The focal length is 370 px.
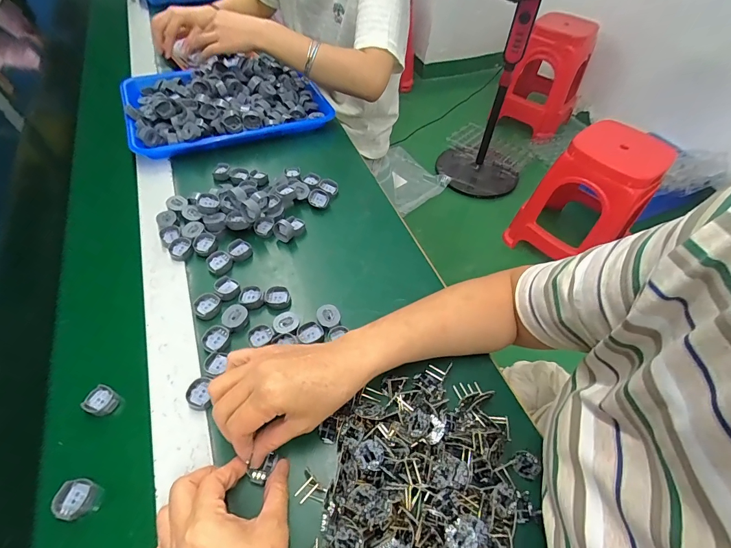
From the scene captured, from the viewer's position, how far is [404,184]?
1680 mm

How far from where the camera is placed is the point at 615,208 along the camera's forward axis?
1156mm

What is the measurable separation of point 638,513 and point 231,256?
0.443m

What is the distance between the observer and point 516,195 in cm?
161.4

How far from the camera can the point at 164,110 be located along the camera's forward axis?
0.584 m

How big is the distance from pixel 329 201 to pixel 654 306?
1.339ft

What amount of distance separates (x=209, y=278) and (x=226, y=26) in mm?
434

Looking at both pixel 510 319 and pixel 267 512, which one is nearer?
pixel 267 512

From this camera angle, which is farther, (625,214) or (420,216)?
(420,216)

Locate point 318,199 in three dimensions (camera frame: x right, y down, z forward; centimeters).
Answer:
(-6.8, -10.7, 52.9)

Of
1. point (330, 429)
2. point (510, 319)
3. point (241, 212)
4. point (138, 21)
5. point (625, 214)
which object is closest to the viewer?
point (330, 429)

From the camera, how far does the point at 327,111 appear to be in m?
0.650

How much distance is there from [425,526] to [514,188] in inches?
63.40

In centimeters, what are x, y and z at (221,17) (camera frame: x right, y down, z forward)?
(-23.3, -41.4, 59.3)

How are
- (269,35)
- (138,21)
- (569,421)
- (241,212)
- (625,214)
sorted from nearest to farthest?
1. (569,421)
2. (241,212)
3. (269,35)
4. (138,21)
5. (625,214)

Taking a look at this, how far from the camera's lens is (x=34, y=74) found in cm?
135.3

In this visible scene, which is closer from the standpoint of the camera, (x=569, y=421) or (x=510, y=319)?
(x=569, y=421)

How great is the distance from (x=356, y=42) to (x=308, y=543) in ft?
2.340

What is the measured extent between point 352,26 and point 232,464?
70.6cm

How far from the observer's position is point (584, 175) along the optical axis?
1.180 meters

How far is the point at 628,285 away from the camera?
0.276 m

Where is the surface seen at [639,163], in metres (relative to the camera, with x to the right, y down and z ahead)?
(0.973, -0.393, 1.305)

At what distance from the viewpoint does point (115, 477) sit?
0.357m
